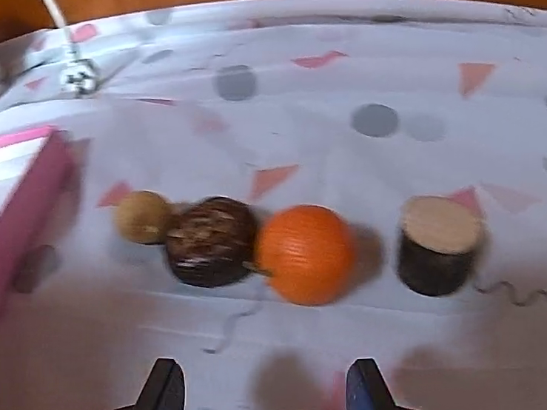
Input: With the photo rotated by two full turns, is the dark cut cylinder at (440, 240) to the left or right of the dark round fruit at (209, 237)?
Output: right
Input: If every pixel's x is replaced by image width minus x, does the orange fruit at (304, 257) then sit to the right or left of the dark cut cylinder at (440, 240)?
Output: right
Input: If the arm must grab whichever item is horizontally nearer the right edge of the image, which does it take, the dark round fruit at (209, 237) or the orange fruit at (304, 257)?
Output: the orange fruit
